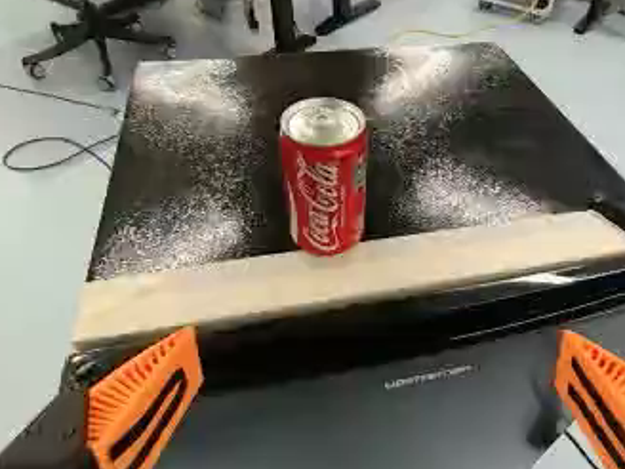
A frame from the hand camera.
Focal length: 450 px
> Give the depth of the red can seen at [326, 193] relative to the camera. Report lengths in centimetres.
Roughly 30.4cm.
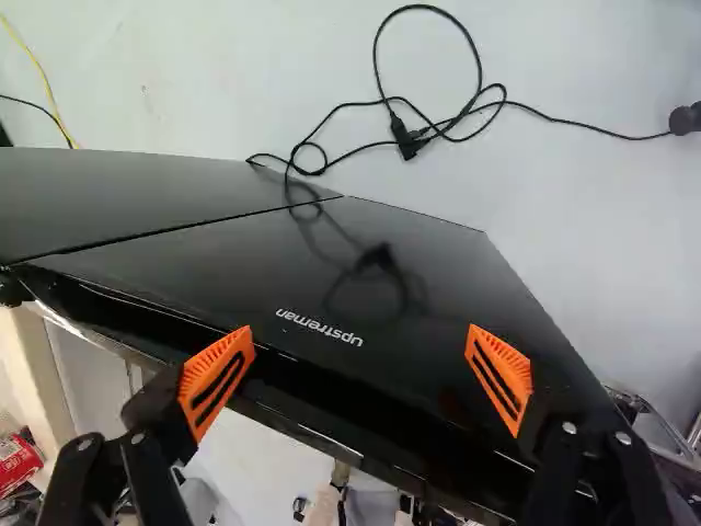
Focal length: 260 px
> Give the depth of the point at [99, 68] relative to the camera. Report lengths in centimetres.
Roughly 102.7cm.
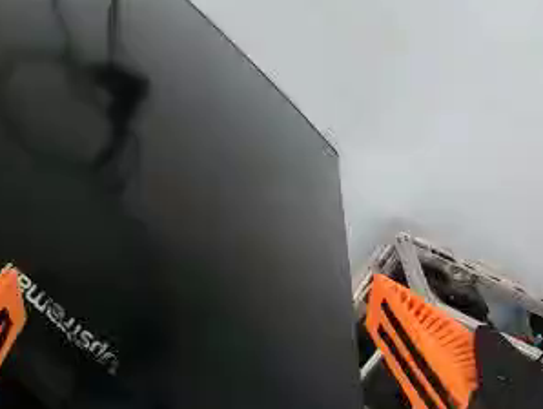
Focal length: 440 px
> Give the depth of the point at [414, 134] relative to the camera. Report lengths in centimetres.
Roughly 89.7cm.
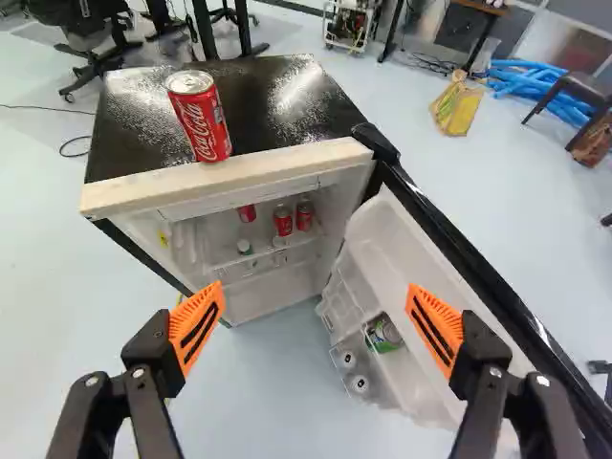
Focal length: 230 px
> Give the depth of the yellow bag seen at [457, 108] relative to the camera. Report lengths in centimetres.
Roughly 175.5cm.
